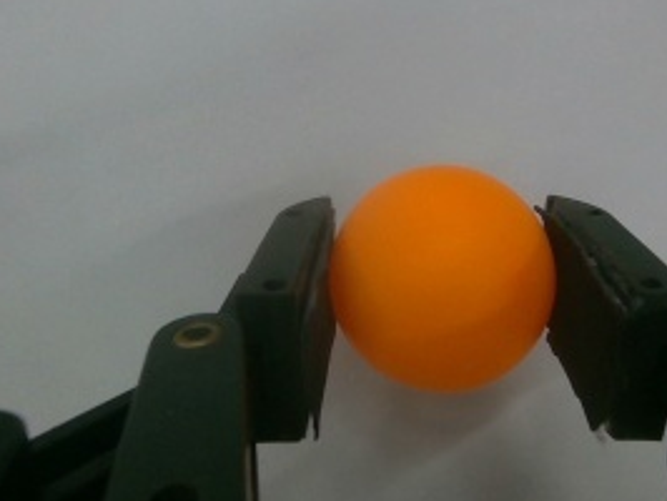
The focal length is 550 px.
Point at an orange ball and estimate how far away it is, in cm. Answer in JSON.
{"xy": [442, 269], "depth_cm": 7.7}
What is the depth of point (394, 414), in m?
0.120
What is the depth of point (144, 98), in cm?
15.0
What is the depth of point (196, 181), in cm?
14.1
